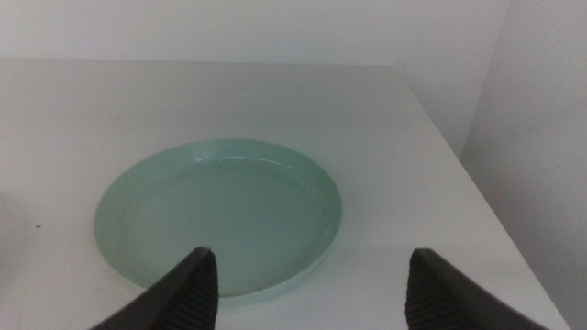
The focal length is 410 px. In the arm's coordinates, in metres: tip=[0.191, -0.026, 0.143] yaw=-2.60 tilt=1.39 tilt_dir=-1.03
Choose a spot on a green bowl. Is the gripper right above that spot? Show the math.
Green bowl: at (220, 213)
Spot straight below the gripper: below the picture
Error right in the picture ≈ -0.066 m
Error up in the picture ≈ 0.188 m
Picture right, in the arm's axes = (cos(yaw), sin(yaw)) = (cos(-2.60), sin(-2.60)) = (-0.857, -0.516)
Picture up, in the arm's axes = (-sin(yaw), cos(yaw)) = (0.516, -0.857)
Move = error right × picture right + error up × picture up = -0.066 × (-0.857, -0.516) + 0.188 × (0.516, -0.857) = (0.154, -0.127) m
New position = tip + move = (0.191, -0.026) + (0.154, -0.127) = (0.345, -0.153) m
Distance to move = √(0.154² + (-0.127)²) = 0.200 m
Lined up (within 0.02 m)? 0.200 ≥ 0.02, so no
